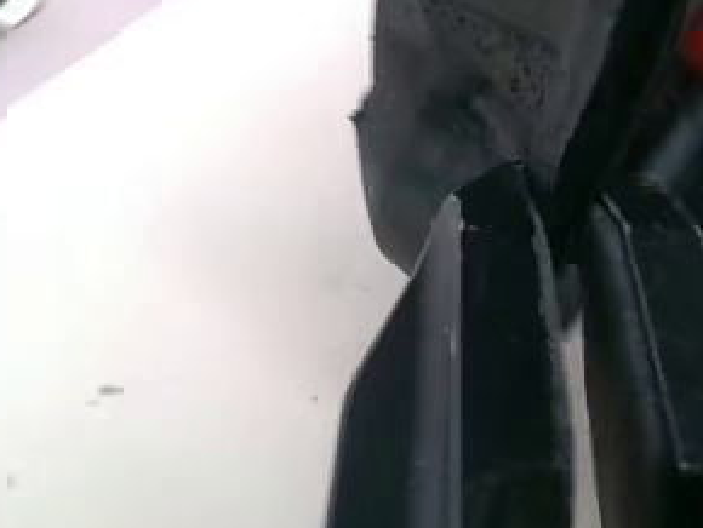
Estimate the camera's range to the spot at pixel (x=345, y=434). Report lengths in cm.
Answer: ~6.7 centimetres.
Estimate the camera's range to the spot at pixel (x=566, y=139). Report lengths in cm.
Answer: ~8.9 centimetres.
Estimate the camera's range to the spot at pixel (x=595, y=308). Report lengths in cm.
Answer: ~7.4 centimetres.
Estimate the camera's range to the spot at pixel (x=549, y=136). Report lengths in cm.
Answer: ~9.3 centimetres.
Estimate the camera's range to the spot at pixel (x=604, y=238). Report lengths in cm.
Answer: ~7.6 centimetres.
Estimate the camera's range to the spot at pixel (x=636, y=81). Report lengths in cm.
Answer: ~8.1 centimetres.
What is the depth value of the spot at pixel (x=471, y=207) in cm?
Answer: ~8.2 centimetres.
